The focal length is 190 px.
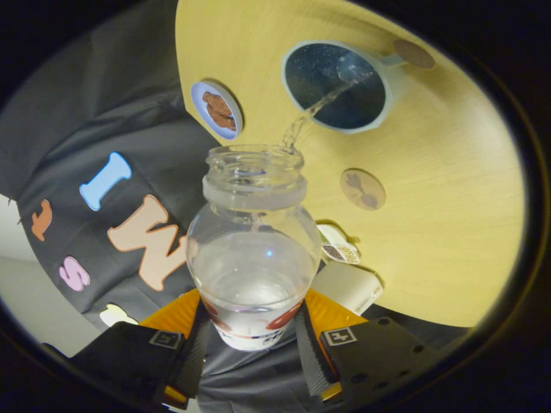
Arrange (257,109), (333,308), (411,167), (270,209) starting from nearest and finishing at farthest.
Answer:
(270,209) < (333,308) < (411,167) < (257,109)

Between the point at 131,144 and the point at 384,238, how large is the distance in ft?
3.133

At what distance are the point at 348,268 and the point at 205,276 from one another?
18.47 inches

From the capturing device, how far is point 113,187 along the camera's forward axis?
1.891 ft

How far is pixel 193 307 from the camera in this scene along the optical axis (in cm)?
9.5

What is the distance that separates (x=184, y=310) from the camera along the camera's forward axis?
89mm

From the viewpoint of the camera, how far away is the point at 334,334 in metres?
0.066

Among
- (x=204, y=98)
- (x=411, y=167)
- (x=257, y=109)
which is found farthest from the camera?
(x=204, y=98)

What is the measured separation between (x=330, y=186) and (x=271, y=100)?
8.35 inches

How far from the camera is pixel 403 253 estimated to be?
294 millimetres

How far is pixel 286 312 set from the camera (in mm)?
87

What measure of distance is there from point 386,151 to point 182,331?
264mm

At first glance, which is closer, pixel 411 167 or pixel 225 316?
pixel 225 316

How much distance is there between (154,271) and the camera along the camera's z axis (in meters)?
0.607

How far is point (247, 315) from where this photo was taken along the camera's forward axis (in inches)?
3.15

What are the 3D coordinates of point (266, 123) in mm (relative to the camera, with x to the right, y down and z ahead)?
(-15, -195, 351)

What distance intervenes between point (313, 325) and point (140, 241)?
0.769m

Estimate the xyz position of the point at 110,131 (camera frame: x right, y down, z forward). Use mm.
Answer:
(-759, -432, 554)

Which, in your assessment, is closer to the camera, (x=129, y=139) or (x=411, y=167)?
(x=411, y=167)

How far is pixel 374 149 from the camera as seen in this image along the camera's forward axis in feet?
0.664

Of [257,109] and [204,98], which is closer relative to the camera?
[257,109]

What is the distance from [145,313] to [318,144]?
0.980 meters

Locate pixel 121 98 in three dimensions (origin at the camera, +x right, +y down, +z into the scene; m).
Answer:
(-0.715, -0.630, 0.518)
